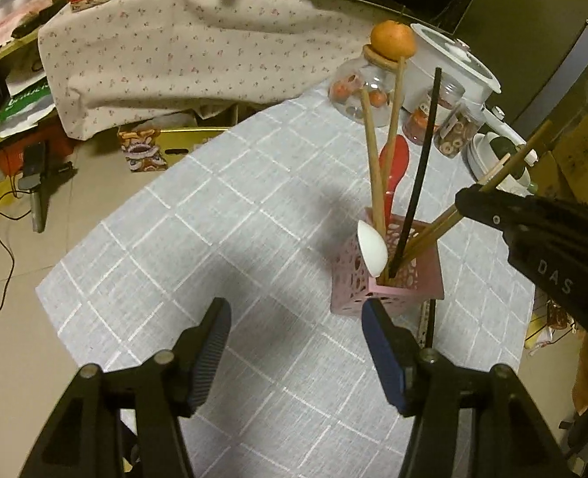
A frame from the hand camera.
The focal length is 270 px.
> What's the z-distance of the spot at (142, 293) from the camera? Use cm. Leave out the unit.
24.0
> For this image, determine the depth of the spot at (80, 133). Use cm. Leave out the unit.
43.6
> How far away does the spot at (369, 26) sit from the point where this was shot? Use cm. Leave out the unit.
49.8
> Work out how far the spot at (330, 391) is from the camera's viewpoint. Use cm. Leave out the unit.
24.1
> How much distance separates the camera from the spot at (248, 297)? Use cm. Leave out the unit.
26.7
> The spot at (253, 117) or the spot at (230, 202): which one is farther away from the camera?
spot at (253, 117)
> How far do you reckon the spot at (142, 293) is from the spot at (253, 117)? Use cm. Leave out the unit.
29.8
